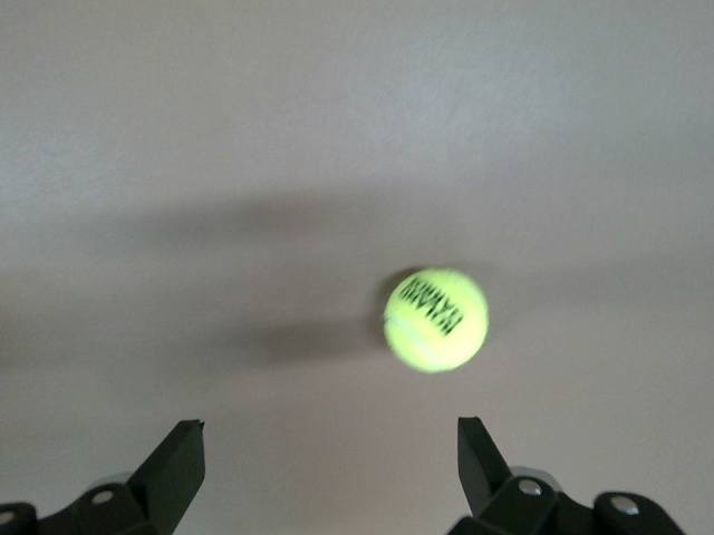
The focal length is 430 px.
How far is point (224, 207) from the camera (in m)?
0.303
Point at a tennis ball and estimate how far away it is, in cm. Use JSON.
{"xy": [437, 307], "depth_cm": 26.3}
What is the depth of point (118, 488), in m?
0.107
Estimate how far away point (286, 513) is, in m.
0.368
